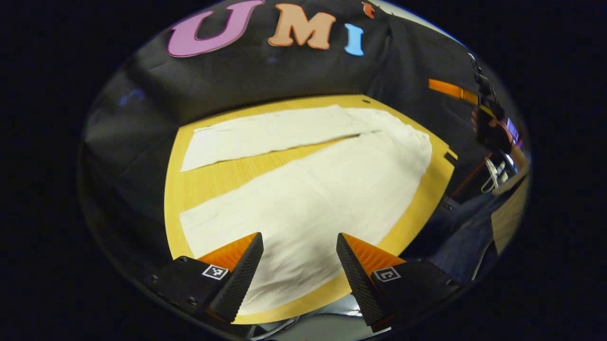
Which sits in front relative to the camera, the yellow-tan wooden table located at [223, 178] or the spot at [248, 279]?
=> The spot at [248, 279] is the nearer one.
